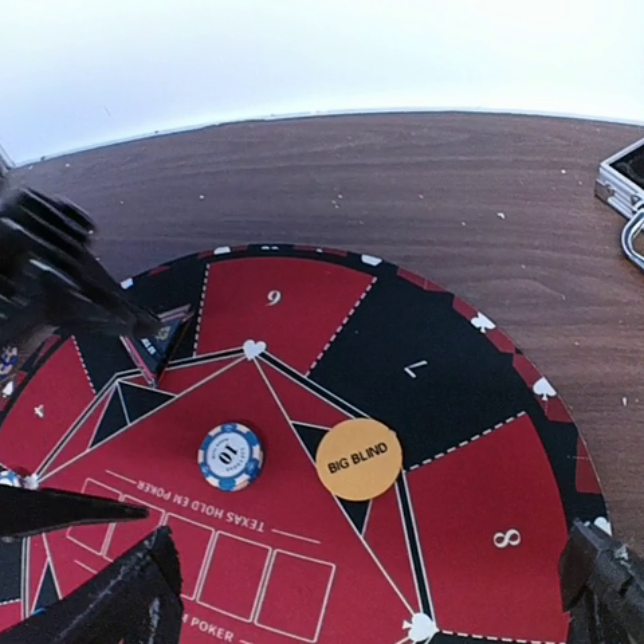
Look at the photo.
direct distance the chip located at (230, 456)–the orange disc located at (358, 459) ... 76 mm
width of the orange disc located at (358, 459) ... 49 mm
